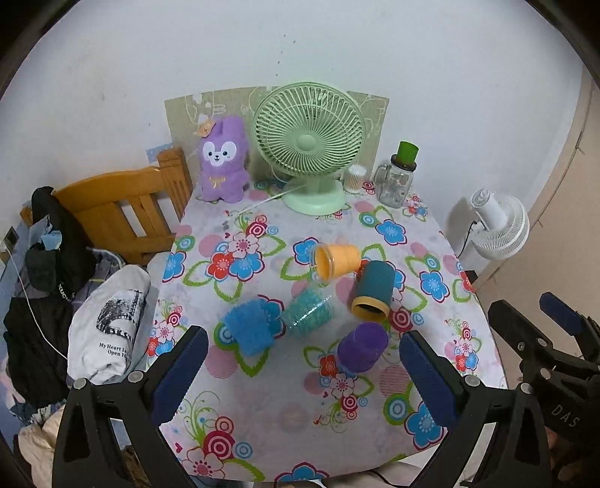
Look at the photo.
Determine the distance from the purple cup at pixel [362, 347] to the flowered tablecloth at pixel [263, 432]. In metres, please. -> 0.200 m.
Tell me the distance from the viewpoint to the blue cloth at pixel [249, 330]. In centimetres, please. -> 32.4 cm.
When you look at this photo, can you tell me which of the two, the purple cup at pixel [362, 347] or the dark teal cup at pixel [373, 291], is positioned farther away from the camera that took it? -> The dark teal cup.
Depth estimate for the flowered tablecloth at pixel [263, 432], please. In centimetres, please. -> 27.5 cm.
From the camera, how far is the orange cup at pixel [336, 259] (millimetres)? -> 405 mm.
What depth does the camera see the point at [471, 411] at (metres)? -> 0.048 m.
